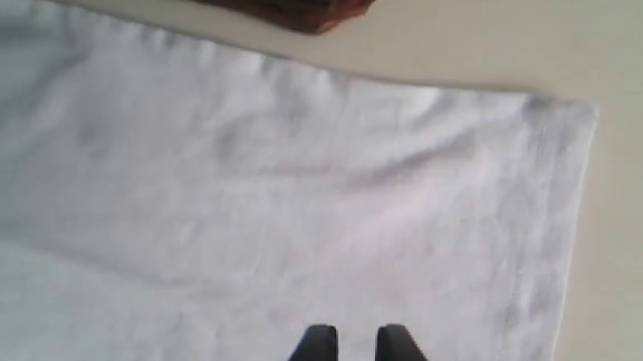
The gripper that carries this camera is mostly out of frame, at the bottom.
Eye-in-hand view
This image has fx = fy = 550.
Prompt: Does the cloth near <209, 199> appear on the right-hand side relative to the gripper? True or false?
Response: False

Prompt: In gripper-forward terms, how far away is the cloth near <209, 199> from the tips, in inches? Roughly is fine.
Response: 5 in

